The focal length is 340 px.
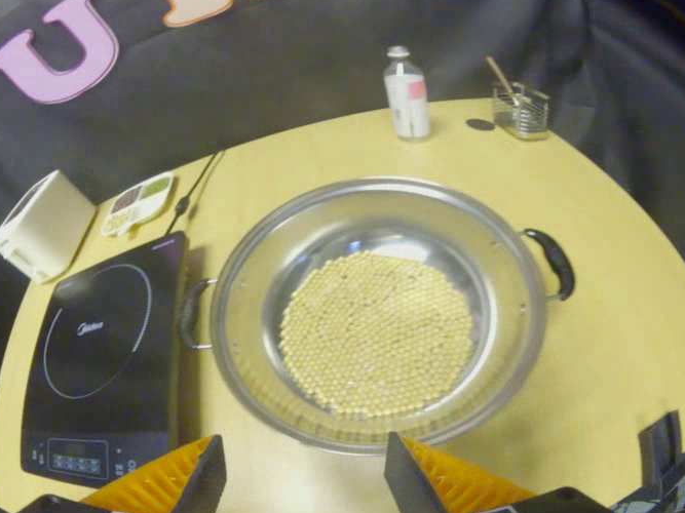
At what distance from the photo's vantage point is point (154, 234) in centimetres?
49.1

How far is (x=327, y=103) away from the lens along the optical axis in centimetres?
62.7

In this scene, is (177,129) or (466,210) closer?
(466,210)

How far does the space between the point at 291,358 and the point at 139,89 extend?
2.026ft

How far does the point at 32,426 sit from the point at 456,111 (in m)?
0.95

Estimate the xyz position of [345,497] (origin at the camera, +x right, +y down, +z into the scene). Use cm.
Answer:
(1.0, 21.9, 20.0)

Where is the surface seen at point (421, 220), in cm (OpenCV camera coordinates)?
(8.2, -4.4, 33.2)

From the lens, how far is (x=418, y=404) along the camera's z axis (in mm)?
246

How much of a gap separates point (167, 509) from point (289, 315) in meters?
0.27

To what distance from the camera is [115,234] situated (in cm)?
50.6

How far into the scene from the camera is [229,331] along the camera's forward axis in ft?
0.87

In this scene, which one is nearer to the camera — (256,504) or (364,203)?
(256,504)

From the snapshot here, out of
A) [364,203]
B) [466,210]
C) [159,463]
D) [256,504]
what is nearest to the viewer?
[159,463]

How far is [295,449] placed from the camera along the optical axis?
0.775 ft

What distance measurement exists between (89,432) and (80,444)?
2.4 centimetres

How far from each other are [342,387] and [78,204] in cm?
69.4

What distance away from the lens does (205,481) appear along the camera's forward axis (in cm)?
9.0

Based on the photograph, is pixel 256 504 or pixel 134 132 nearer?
pixel 256 504

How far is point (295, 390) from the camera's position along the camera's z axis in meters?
0.27

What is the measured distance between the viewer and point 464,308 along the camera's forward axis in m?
0.30

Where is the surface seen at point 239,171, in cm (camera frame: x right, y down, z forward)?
(-18.1, -18.1, 56.6)

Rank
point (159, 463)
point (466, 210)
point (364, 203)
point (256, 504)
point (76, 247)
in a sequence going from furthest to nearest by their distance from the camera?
point (76, 247)
point (364, 203)
point (466, 210)
point (256, 504)
point (159, 463)

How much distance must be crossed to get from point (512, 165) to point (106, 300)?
24.51 inches
